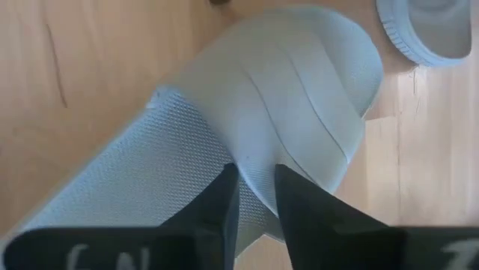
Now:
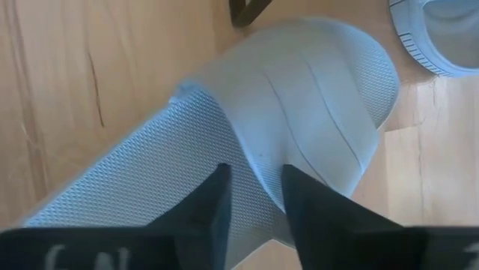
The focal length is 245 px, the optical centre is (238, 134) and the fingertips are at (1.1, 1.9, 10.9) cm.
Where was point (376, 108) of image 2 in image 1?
[358, 100]
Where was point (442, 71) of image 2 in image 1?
[423, 61]
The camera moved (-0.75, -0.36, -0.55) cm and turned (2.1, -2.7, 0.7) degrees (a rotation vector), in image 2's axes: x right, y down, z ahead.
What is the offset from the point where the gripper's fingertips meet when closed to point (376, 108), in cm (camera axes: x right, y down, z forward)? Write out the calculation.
Same point in image 1: (358, 100)
Lens distortion: small
Without the rotation = (358, 100) rotated by (-2.1, 2.7, -0.7) degrees = (372, 107)
Disparity in x = 372 - 376 = -4 px, too small to triangulate
Depth ≈ 14.6 cm
Right of the camera = (x - centre x) × depth / focal length = (376 - 238) × 14.6 / 245 = 8.2 cm
Down from the camera = (y - centre y) × depth / focal length = (108 - 134) × 14.6 / 245 = -1.5 cm
From the fingertips = (right, down, depth) - fingertips = (8.2, -1.5, 14.6) - (1.1, 1.9, 10.9) = (7.1, -3.4, 3.7) cm
Would closing now pinch that exact spot? no
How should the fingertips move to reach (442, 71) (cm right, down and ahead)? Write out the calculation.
Same point in image 1: (423, 61)
Lens distortion: small
Without the rotation = (423, 61) rotated by (-2.1, 2.7, -0.7) degrees = (439, 66)
Disparity in y = 66 - 71 = -5 px, too small to triangulate
Depth ≈ 20.5 cm
Right of the camera ≈ 17.3 cm
Down from the camera ≈ -5.3 cm
From the fingertips = (right, down, depth) - fingertips = (17.3, -5.3, 20.5) - (1.1, 1.9, 10.9) = (16.2, -7.2, 9.6) cm
Would closing now pinch that exact spot? no
